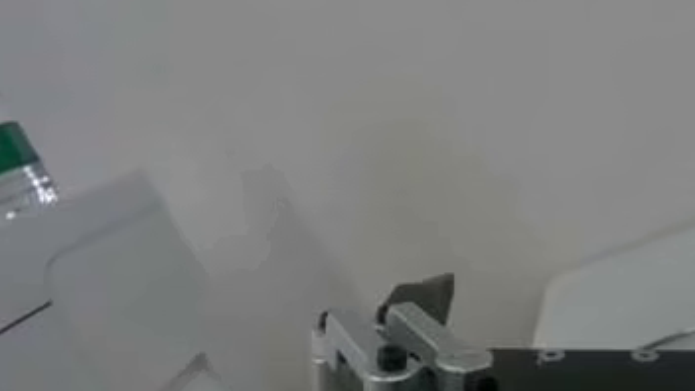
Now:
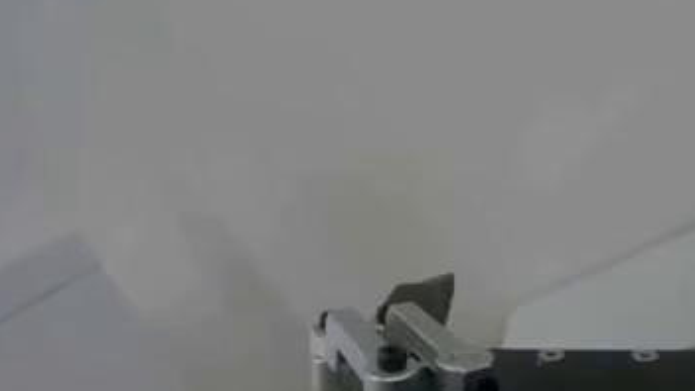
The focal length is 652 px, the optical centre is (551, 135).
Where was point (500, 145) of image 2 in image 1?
[551, 113]
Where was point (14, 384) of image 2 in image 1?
[86, 305]
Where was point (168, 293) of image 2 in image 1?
[223, 236]
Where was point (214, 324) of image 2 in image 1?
[263, 269]
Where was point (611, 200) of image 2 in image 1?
[656, 175]
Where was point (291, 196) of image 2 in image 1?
[345, 150]
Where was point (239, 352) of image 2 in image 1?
[286, 298]
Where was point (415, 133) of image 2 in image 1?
[469, 96]
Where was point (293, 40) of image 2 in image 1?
out of view
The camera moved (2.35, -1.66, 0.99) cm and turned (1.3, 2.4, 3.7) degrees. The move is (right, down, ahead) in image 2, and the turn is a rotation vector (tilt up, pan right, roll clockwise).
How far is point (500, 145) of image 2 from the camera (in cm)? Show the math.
Match in image 1: (551, 113)
Lens distortion: small
Corrected for the turn = (551, 113) rotated by (-1.3, -2.4, -3.7) degrees = (523, 129)
Shift in x = 523 - 500 = 23 px
Pixels from centre = 523 - 551 = -28 px
Depth = (focal length × move right - pixels from centre × move ahead) / shift = (652 × 2.35 - (-28) × 0.99) / 23 = (1532.2 - (-27.72)) / 23 = 1559.92 / 23 = 67.8 cm
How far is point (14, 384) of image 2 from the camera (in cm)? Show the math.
Match in image 1: (86, 305)
Lens distortion: too large to triangulate
Estimated depth ≈ 51.7 cm
